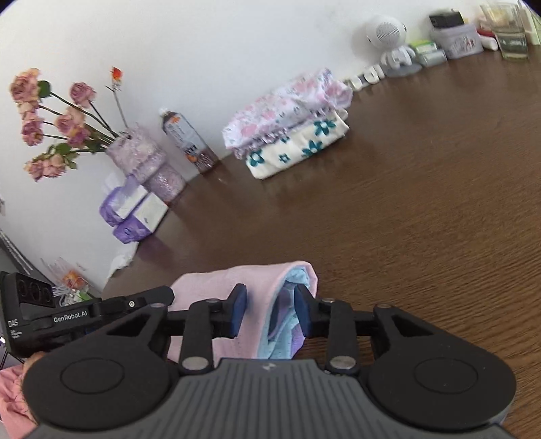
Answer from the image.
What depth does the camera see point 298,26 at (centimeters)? 40.8 centimeters.
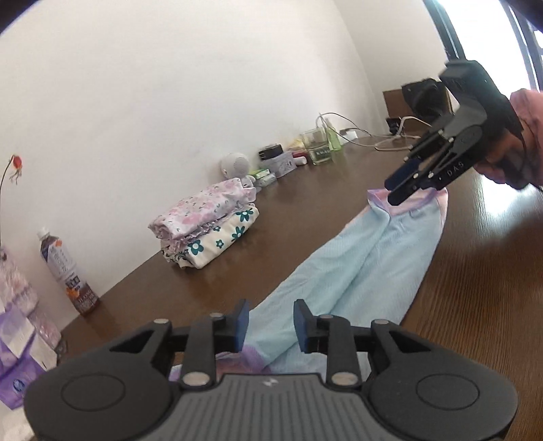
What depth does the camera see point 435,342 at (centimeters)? 15.2 centimeters.
